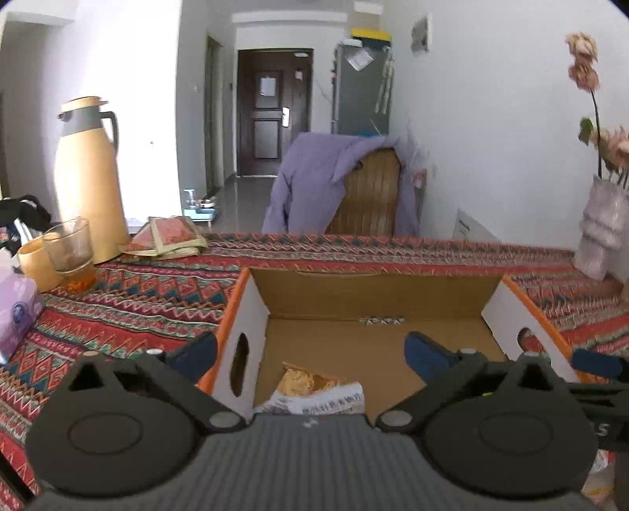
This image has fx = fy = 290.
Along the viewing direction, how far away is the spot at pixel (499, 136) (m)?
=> That's 1.020 meters.
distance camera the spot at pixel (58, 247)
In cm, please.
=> Roughly 31.4 centimeters.
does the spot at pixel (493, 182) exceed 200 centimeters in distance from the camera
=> no
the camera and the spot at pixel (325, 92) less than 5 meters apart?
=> yes
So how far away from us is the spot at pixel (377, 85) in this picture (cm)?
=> It's about 250.5 centimeters away.
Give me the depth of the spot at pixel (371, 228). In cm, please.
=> It's about 115.2 centimeters away.
